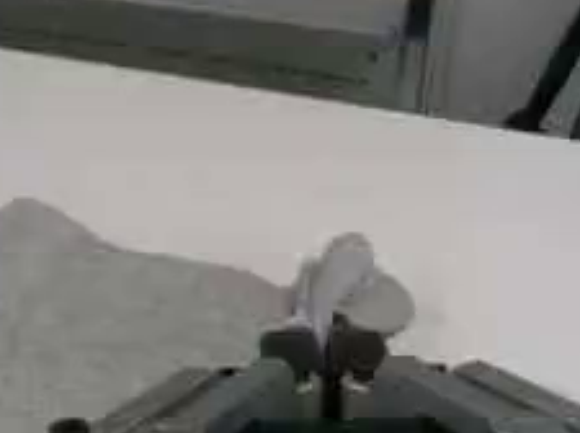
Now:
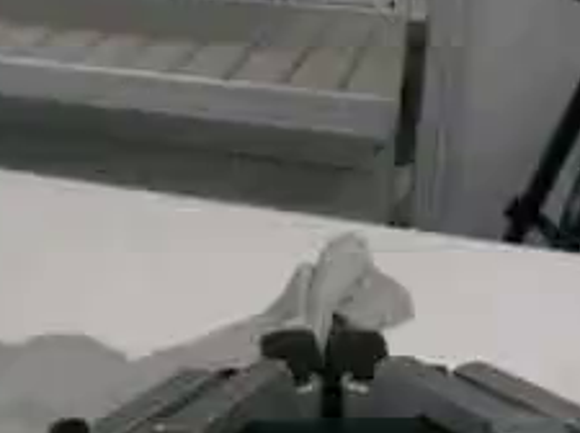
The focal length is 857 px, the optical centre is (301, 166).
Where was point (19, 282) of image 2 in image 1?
out of view
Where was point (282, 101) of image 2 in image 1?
out of view
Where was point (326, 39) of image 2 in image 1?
out of view
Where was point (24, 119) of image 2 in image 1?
out of view
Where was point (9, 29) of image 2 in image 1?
out of view
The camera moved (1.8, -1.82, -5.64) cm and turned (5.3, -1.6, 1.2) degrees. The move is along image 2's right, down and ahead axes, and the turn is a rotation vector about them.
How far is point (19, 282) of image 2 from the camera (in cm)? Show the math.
In image 1: out of view, so can't triangulate
Estimated depth ≈ 36.1 cm
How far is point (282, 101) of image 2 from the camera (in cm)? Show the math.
In image 1: out of view, so can't triangulate
Estimated depth ≈ 82.4 cm
